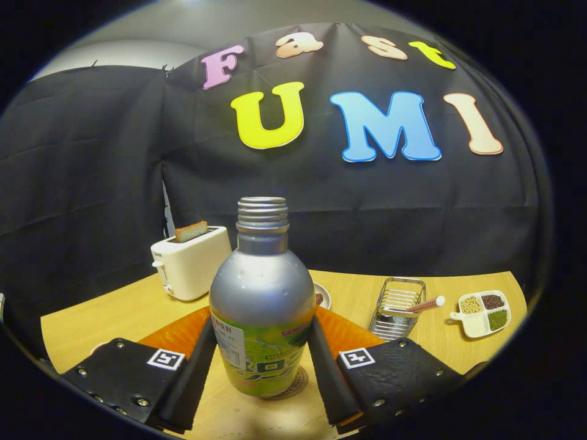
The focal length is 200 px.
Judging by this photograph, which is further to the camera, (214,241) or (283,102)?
(283,102)

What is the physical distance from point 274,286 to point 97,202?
3.223ft

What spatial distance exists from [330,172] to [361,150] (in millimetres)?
123

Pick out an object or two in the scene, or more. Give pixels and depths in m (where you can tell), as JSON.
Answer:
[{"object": "wire basket", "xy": [395, 308]}, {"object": "silver metal bottle", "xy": [262, 287], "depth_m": 0.089}, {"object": "wooden table", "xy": [113, 317], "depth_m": 0.288}, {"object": "white toaster", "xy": [189, 263], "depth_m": 0.413}, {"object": "round coaster", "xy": [298, 384]}]

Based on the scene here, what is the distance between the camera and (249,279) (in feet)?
0.296

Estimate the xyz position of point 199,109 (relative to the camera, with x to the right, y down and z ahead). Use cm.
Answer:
(-40.4, -59.0, 70.9)

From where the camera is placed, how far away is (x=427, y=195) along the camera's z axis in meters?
0.473

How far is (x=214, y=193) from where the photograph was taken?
2.450ft

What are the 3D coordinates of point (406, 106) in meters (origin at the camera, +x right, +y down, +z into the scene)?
(0.358, -0.392, 0.434)

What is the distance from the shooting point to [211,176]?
0.739 meters

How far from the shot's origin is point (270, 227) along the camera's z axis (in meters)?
0.095

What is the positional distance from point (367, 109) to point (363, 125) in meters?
0.069

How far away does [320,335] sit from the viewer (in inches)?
3.77

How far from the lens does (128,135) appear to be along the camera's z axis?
657 millimetres

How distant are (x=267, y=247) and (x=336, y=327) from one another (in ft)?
0.232

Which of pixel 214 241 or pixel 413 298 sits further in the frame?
pixel 214 241

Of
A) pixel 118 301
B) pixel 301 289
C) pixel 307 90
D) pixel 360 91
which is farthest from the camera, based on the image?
pixel 307 90

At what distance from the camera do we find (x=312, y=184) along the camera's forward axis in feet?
1.970
